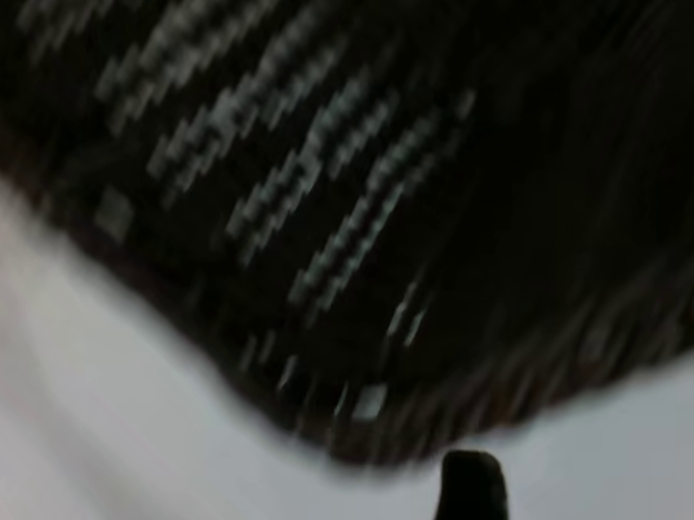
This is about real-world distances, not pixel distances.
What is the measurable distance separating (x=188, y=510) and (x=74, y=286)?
15.4cm

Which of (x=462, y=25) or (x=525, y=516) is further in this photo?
(x=525, y=516)

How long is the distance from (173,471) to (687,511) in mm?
288

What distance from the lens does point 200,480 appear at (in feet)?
1.631

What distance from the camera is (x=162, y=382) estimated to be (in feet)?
1.505

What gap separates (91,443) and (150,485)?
0.043 meters

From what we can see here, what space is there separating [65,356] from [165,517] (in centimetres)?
12.0

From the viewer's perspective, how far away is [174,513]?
538mm

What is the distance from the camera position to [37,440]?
58.8 centimetres

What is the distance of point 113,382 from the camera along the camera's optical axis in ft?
1.599

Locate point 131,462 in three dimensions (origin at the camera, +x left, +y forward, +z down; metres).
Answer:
(0.121, 0.532, 0.114)

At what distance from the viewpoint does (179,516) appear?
539mm

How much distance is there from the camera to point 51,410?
0.549 metres

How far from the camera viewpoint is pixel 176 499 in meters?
0.529

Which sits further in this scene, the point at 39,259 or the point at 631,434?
the point at 39,259

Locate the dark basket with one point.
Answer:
(397,150)

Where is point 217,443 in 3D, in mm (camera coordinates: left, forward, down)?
(64, 465, 91)
